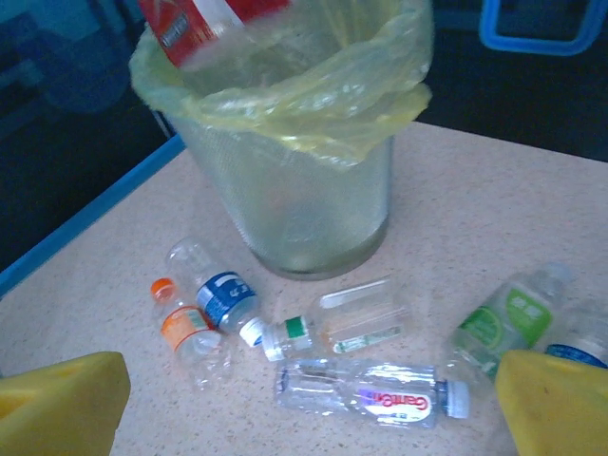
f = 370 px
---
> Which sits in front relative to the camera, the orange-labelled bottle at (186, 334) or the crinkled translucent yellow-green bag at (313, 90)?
the crinkled translucent yellow-green bag
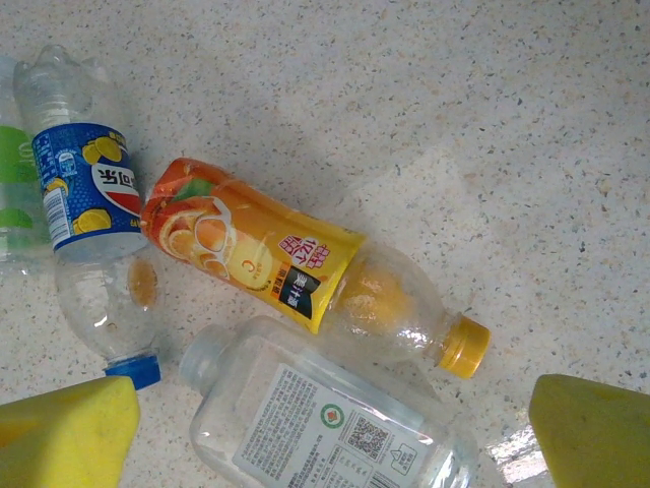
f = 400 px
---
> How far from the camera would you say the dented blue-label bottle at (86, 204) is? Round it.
0.24 m
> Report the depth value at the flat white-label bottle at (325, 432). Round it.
0.20 m
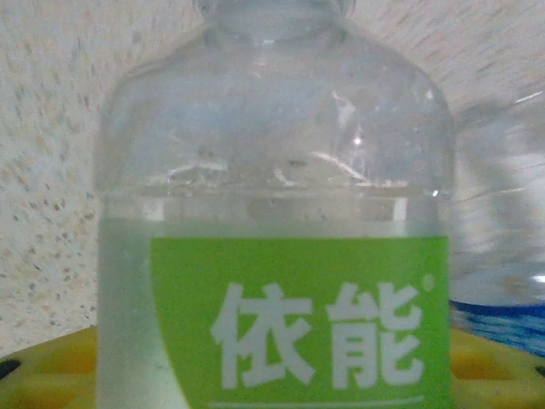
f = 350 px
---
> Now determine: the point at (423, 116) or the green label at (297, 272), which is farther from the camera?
the point at (423, 116)
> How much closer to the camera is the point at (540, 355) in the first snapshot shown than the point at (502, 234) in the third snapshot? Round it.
0.07 m
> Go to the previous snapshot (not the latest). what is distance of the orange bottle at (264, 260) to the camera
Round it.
0.21 m
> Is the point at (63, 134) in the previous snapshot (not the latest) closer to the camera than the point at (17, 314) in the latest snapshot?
no
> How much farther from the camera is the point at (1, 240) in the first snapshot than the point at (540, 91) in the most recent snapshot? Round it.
0.47 m
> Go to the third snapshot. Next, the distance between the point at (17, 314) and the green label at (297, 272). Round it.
0.15 m
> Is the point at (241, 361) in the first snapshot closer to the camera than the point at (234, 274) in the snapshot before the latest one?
no
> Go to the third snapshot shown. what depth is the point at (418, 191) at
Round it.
0.15 m
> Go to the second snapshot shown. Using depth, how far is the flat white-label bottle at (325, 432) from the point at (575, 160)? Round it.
0.21 m
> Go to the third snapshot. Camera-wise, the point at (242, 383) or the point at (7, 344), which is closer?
the point at (242, 383)
